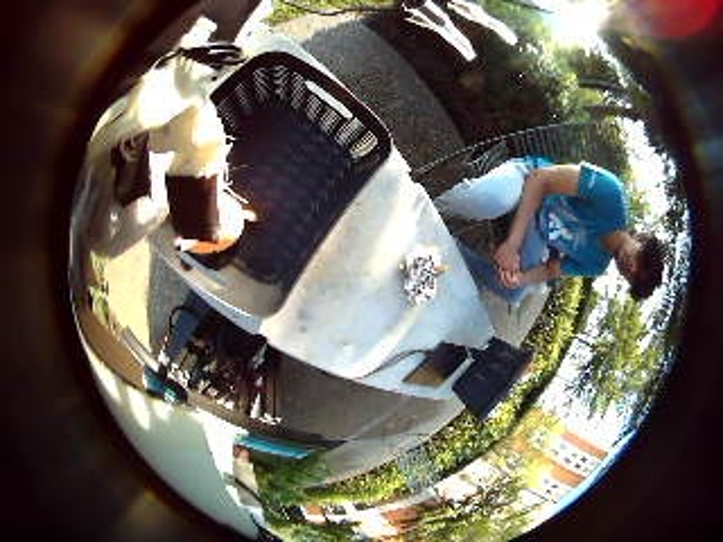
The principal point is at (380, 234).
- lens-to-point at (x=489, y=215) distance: 0.483 metres
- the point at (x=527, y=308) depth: 2.399 metres
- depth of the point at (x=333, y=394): 1.073 metres
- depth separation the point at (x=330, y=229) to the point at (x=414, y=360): 0.365 metres
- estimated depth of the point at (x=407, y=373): 0.608 metres
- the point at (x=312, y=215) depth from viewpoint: 0.340 metres
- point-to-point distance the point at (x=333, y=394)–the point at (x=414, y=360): 0.998 metres
